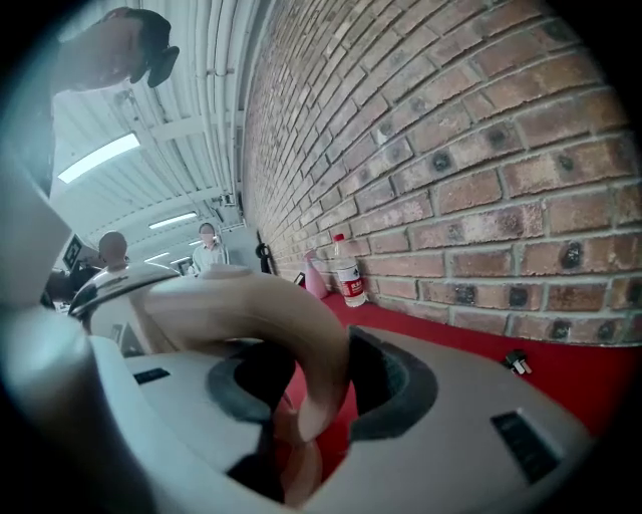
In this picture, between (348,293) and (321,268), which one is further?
(321,268)

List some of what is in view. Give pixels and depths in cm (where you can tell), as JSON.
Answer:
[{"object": "plug", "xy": [518, 361]}, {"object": "cream handle", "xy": [287, 330], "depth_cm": 6.7}]

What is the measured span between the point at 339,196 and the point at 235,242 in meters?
1.962

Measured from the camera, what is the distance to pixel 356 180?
0.363 meters

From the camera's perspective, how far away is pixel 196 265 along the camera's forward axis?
55.15 inches

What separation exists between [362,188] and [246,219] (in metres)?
3.493

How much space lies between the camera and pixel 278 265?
156.1 cm

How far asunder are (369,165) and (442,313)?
36.5cm

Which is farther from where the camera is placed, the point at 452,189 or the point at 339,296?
the point at 339,296

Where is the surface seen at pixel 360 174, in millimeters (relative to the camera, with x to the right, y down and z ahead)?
(100, -197, 346)

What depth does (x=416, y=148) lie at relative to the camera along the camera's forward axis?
21.3 centimetres

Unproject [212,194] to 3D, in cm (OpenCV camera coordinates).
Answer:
(-234.6, -128.7, 276.1)

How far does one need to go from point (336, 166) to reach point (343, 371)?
46.6cm

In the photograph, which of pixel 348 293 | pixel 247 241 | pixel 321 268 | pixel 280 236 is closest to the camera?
pixel 348 293

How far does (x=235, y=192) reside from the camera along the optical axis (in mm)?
2748

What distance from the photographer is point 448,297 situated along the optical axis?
239 millimetres

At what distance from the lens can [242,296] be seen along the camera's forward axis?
2.56 inches

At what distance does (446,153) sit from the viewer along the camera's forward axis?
174mm
